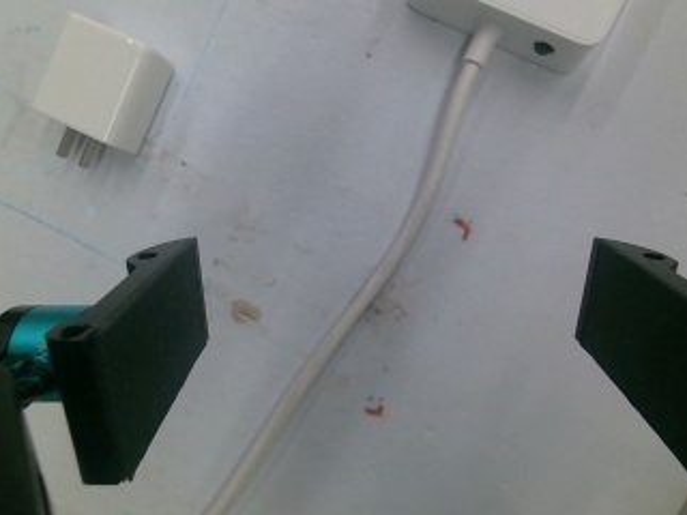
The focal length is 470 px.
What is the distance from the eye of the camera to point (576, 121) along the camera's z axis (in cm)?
20.9

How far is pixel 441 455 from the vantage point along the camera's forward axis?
22.1cm

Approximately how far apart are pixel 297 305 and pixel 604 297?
0.500ft

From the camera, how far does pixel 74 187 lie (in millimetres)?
240

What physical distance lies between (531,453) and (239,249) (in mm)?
169

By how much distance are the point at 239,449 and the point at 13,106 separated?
212 millimetres

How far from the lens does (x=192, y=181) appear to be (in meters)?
0.232

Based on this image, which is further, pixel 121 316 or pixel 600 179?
pixel 600 179

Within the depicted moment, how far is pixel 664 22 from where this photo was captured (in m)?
0.204

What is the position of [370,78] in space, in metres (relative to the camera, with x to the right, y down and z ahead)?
(0.013, -0.085, 0.220)

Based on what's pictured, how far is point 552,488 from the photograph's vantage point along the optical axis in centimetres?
21.5

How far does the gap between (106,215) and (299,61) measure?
0.409 feet

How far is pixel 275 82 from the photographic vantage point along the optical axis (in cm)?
22.6

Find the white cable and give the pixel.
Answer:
(400, 258)

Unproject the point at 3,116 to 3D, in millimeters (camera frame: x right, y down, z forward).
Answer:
(-178, -74, 244)

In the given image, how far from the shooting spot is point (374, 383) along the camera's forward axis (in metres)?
0.224

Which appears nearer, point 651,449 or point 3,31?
point 651,449

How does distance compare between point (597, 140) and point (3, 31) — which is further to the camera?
point (3, 31)
